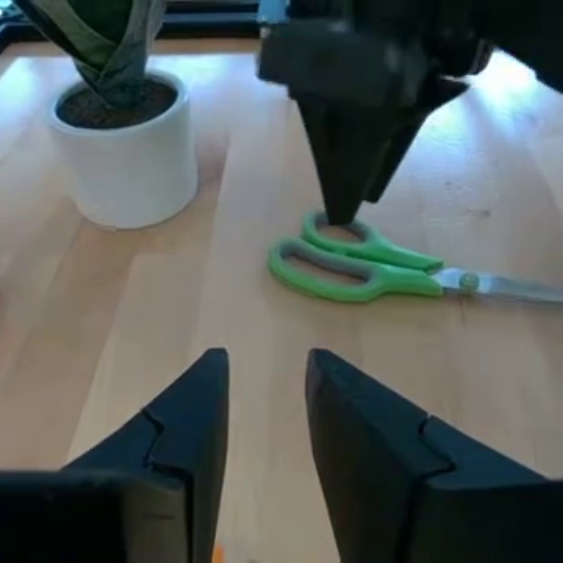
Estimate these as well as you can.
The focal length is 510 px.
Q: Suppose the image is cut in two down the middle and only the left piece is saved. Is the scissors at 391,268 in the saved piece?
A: no
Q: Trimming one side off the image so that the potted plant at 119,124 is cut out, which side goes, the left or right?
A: left
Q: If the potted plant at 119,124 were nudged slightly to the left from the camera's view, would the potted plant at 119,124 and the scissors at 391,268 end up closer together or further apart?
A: further apart
